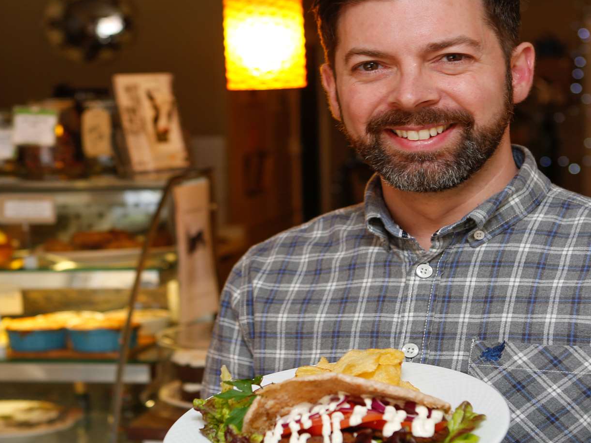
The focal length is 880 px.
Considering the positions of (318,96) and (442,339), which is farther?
(318,96)

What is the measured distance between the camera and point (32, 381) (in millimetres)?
2685

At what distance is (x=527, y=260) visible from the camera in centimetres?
134

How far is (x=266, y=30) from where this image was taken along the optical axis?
2701 millimetres

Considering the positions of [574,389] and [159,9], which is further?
[159,9]

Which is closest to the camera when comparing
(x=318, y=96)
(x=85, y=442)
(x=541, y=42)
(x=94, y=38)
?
(x=85, y=442)

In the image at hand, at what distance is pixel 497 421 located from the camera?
3.21ft

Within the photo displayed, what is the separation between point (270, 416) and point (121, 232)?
166 cm

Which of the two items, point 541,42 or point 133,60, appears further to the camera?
point 541,42

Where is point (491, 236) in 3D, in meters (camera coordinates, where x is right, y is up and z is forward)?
(0.31, -0.02, 1.38)

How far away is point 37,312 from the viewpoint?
278 cm

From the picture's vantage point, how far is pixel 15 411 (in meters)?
2.66

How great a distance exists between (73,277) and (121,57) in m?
3.53

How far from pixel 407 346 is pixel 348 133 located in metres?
0.35

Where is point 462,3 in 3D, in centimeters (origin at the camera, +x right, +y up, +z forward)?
(25, 33, 132)

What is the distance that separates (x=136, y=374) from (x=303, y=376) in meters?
1.47

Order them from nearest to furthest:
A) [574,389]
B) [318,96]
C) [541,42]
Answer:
[574,389] → [541,42] → [318,96]

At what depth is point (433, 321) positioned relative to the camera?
1352mm

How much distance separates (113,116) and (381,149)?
1529 millimetres

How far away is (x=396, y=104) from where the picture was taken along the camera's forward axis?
4.31 ft

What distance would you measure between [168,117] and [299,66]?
0.44m

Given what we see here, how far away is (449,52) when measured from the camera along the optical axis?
4.26ft

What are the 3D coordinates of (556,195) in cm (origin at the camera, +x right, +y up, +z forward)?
(43, 4, 143)
